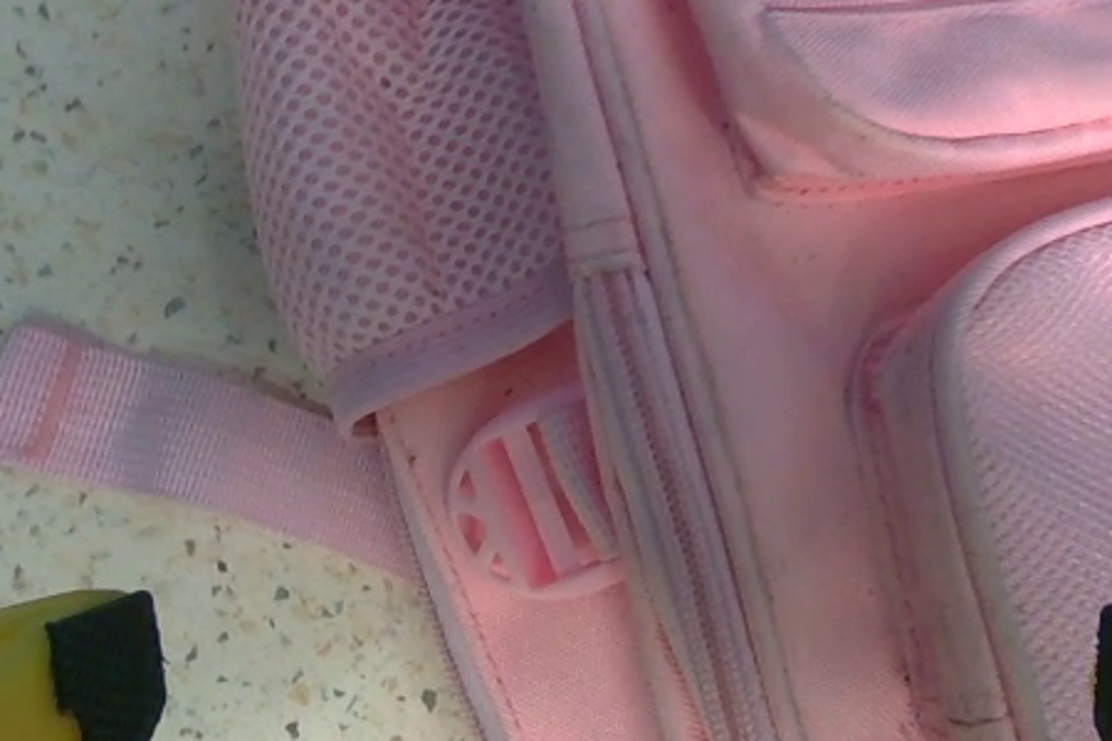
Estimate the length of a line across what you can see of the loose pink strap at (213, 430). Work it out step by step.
True span ≈ 2.6 cm
Endpoints: (193, 504), (230, 373)
Span in the image = sqrt((230 - 193)^2 + (504 - 373)^2) = 136 px
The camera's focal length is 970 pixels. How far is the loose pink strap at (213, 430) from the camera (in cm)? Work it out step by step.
Depth = focal length * true span / span in the image = 970 * 2.6 / 136 = 18.5 cm
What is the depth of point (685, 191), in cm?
15.4
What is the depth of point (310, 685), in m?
0.191
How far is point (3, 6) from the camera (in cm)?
18.7
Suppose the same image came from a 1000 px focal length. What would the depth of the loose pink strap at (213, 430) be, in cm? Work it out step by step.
Depth = focal length * true span / span in the image = 1000 * 2.6 / 136 = 19.1 cm
